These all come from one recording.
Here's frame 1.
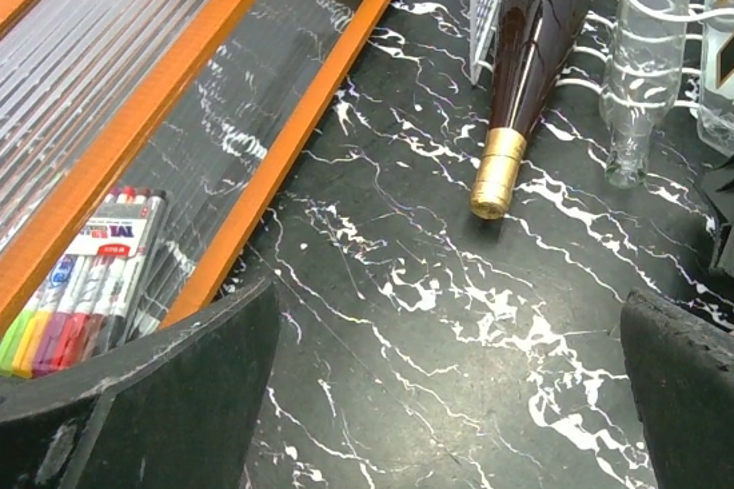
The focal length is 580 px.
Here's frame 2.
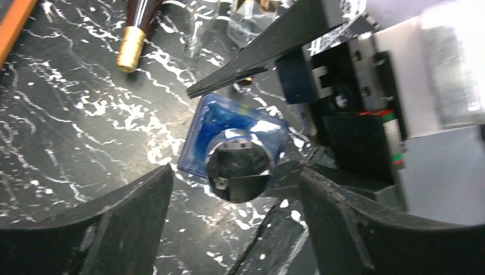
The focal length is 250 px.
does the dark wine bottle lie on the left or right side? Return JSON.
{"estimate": "left"}
